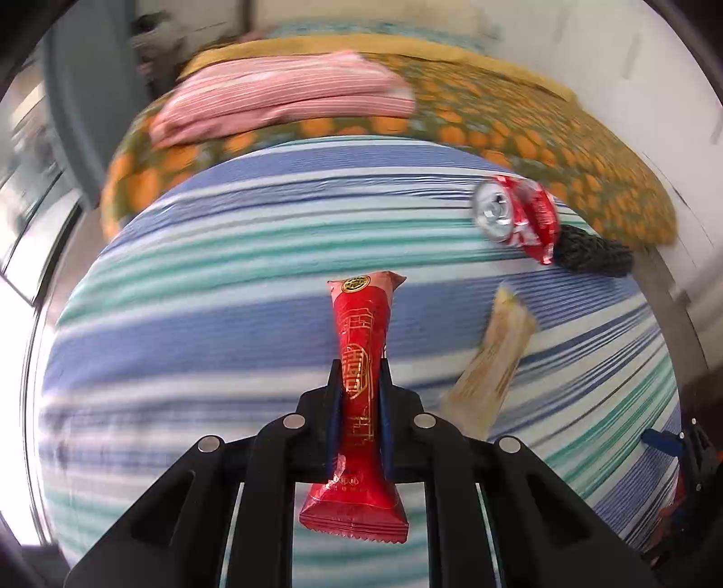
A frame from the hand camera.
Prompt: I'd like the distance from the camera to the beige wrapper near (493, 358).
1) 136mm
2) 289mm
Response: 1)

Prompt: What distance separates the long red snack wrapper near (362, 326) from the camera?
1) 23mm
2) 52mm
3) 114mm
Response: 3)

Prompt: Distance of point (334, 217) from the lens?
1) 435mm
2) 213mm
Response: 2)

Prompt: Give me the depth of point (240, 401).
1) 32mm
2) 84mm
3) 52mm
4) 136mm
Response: 4)

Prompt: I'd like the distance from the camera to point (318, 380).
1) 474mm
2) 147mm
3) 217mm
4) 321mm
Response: 2)

